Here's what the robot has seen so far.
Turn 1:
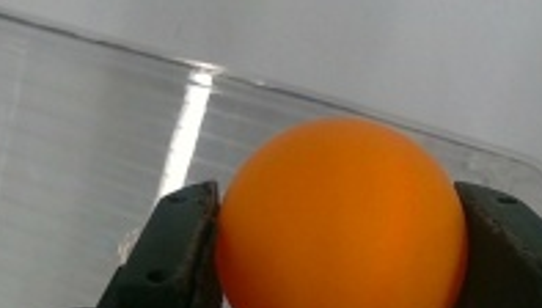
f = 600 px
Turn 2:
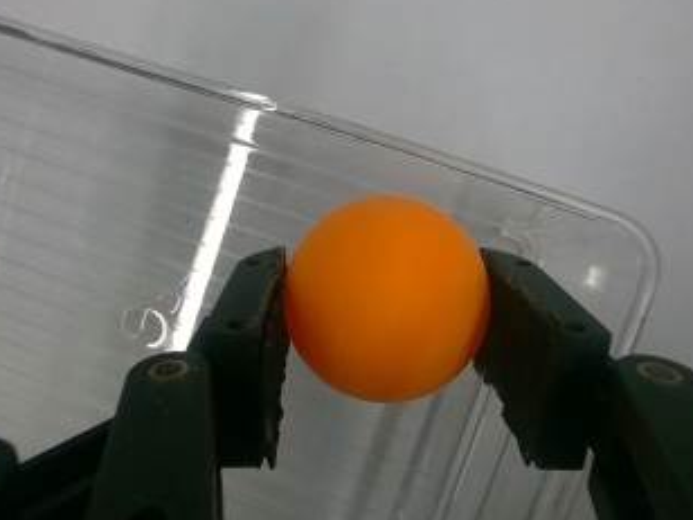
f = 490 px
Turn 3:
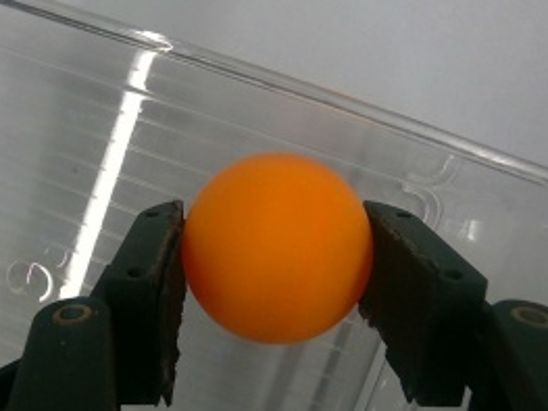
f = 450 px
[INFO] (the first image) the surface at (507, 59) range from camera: 22 centimeters.
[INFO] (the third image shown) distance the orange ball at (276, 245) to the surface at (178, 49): 11 centimeters.
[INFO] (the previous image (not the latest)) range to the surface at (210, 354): 7 centimeters.
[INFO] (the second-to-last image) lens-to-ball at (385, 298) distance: 7 centimeters.
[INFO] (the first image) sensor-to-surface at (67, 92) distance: 26 centimeters.
